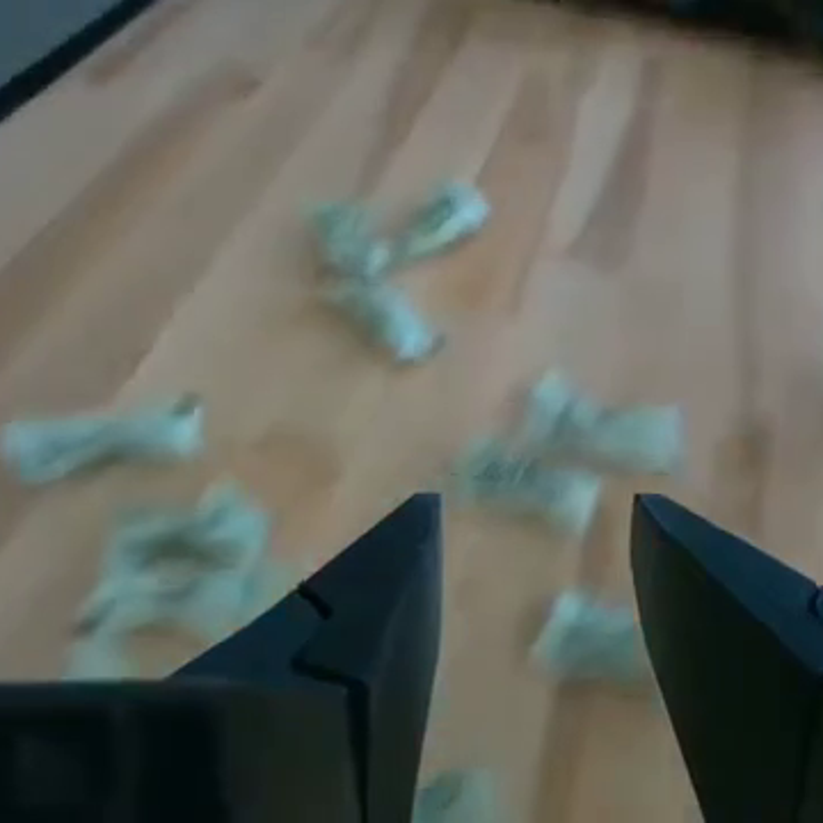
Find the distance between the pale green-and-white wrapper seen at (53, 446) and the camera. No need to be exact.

about 246 mm

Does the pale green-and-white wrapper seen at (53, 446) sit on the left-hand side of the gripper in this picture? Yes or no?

yes

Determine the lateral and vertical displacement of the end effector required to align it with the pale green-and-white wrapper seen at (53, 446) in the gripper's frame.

153 mm to the left and 43 mm down

